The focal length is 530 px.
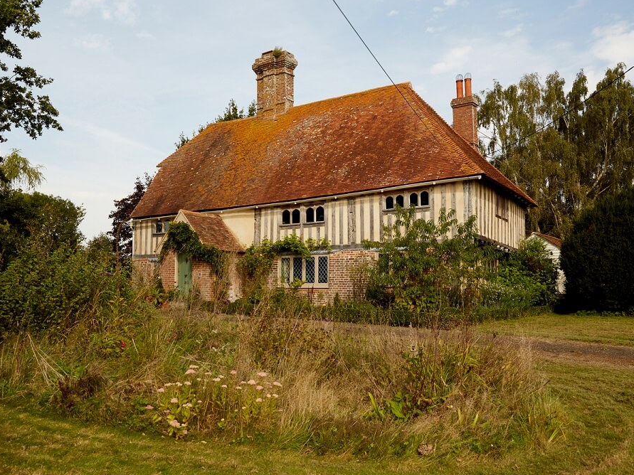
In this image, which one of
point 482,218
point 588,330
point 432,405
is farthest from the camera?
point 482,218

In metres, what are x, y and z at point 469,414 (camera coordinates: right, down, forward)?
(1.40, 1.63, 4.85)

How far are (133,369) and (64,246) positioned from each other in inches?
122

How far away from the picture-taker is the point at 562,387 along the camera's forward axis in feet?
21.4

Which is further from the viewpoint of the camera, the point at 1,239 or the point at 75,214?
the point at 75,214

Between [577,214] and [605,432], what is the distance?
24975 mm

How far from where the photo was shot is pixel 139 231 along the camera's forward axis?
2257 cm

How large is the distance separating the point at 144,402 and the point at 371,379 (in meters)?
2.31

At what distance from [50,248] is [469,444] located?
720 centimetres

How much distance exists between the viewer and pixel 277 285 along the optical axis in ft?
59.6

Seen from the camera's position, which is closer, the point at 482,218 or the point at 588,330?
the point at 588,330

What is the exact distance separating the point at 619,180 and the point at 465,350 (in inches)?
1058

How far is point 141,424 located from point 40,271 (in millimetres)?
3518

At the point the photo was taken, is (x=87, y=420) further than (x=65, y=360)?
No

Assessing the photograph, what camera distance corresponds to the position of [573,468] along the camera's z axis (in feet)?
13.6

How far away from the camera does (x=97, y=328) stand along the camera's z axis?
22.8 ft

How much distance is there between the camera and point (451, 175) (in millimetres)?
15597

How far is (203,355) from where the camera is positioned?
21.2 ft

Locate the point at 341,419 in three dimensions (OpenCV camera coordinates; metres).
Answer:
(0.23, 1.66, 4.81)

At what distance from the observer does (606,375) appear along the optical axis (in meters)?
7.14

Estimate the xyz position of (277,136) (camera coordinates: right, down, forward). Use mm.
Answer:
(-1658, -4170, 22017)

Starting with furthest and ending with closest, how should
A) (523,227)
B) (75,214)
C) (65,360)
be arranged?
(75,214)
(523,227)
(65,360)

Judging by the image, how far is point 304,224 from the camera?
1837 cm
